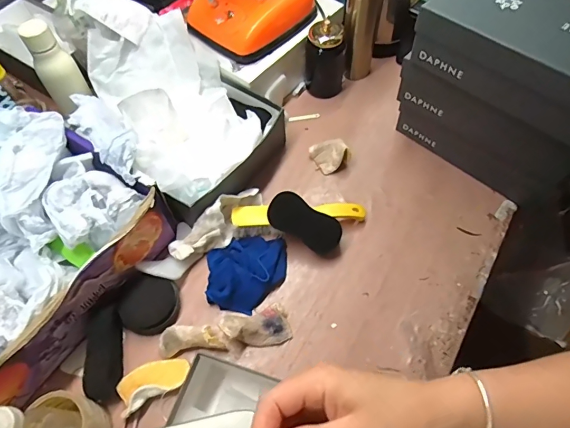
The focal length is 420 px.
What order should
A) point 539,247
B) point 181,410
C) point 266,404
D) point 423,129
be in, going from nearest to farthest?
point 266,404 → point 181,410 → point 423,129 → point 539,247

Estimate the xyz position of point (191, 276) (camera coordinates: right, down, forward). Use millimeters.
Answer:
(-156, 105, 707)

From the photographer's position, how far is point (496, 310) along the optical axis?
91.8cm

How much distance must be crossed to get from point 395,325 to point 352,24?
56.4 centimetres

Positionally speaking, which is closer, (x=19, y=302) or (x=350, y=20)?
(x=19, y=302)

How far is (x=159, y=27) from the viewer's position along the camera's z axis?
789mm

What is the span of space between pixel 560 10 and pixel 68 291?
74.1 cm

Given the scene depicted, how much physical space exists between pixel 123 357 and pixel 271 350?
0.733 feet

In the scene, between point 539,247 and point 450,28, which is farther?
point 539,247

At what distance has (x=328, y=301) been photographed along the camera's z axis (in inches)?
26.45

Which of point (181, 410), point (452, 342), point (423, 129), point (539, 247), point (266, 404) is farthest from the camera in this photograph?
point (539, 247)

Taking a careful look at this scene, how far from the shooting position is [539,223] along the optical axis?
3.558 feet

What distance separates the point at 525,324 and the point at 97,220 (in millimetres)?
878

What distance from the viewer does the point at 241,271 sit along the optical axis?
675mm

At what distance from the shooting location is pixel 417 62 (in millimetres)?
644

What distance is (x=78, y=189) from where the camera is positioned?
641 millimetres

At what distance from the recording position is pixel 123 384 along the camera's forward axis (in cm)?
59.8

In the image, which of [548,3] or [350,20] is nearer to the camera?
[548,3]

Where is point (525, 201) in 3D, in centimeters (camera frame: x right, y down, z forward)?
(41.5, -2.2, 72.7)

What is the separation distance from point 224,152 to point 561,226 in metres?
0.893

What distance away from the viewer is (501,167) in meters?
0.686

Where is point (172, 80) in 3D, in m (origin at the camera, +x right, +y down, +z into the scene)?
(-0.214, -0.255, 0.806)

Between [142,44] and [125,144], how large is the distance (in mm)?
281
